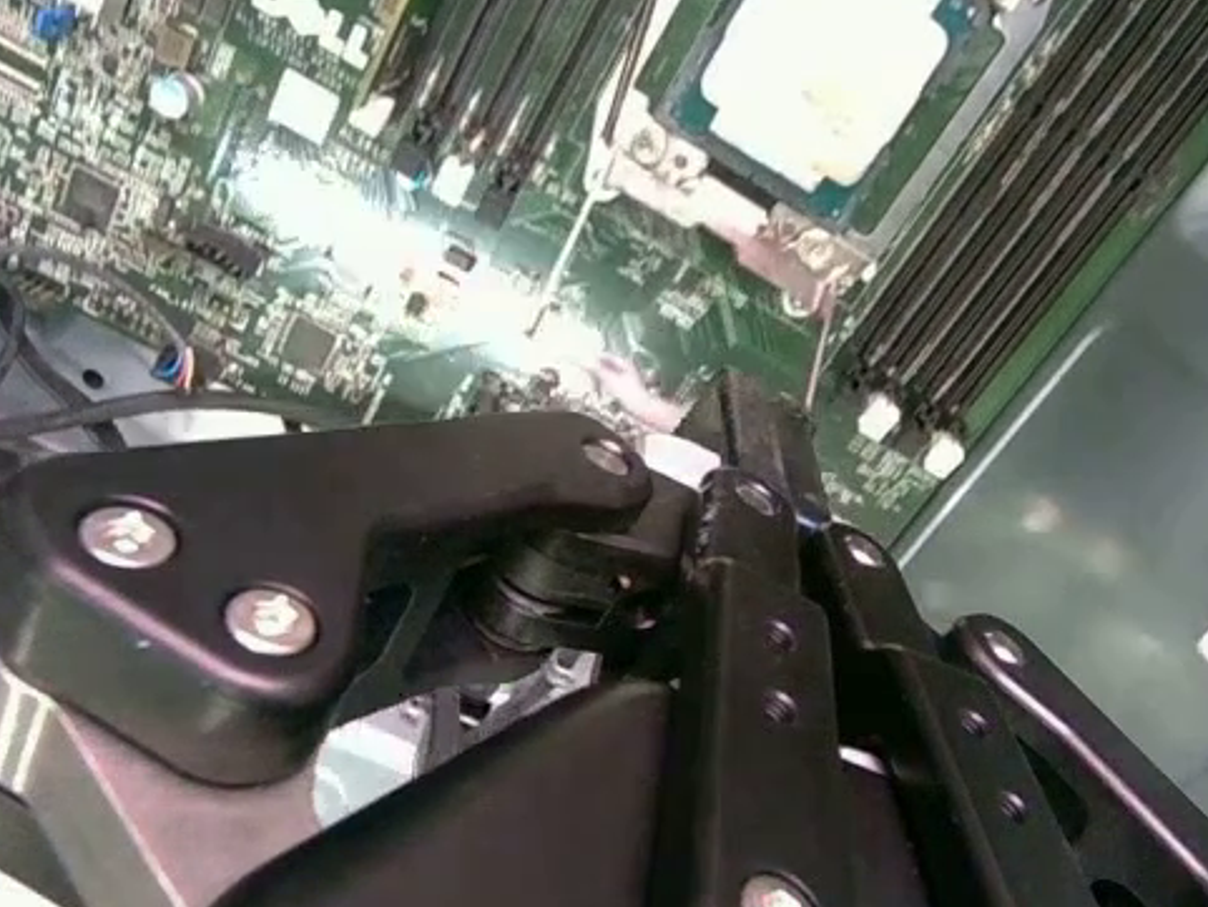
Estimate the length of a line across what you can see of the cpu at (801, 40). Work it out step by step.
Real size ≈ 4.4 cm
Edges: (741, 3), (910, 107)
Size in pixels = √((910 − 741)² + (107 − 3)²) = 198 px
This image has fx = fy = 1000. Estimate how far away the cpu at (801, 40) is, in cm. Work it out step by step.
Depth = focal length × real size / size in pixels = 1000 × 4.4 / 198 = 22.2 cm
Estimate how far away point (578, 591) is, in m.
0.11
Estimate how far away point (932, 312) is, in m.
0.25
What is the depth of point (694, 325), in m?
0.25
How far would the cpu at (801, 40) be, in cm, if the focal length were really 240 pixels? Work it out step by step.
Depth = focal length × real size / size in pixels = 240 × 4.4 / 198 = 5.3 cm
